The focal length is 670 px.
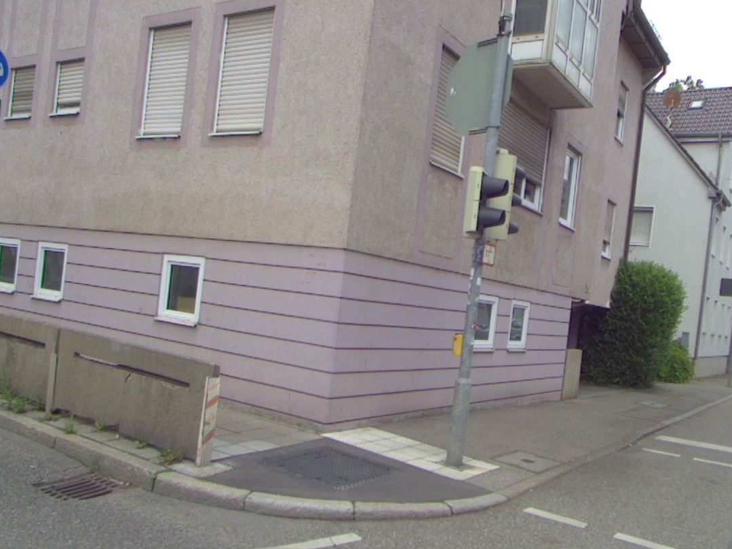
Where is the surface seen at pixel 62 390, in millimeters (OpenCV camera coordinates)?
(-2818, 1049, 6447)

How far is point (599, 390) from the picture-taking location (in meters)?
16.5

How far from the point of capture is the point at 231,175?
26.1ft

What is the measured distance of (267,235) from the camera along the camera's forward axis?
297 inches

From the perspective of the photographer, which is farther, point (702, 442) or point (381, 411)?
point (702, 442)

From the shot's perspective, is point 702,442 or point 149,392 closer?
point 149,392

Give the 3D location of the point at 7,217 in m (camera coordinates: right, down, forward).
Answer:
(-5.44, -0.82, 10.77)

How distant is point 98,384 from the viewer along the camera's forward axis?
6.16 m

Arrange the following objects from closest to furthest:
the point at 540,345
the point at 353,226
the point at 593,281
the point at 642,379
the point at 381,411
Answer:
the point at 353,226
the point at 381,411
the point at 540,345
the point at 593,281
the point at 642,379

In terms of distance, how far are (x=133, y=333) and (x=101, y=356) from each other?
2714mm

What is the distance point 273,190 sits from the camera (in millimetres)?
7543

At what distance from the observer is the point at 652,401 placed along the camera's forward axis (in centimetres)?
1512

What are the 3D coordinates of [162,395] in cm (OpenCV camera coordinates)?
(-167, 97, 565)

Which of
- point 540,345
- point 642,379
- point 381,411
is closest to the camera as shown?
point 381,411

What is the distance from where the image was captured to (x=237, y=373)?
301 inches

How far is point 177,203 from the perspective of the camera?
848cm

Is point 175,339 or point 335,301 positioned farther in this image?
point 175,339

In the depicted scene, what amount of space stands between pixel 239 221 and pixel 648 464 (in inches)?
219

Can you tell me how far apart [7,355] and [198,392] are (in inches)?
112

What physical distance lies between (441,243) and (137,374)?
13.0 feet

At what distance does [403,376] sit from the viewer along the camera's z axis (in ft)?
25.9

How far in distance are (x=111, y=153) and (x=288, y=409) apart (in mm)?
4467

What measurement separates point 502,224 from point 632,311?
12370mm
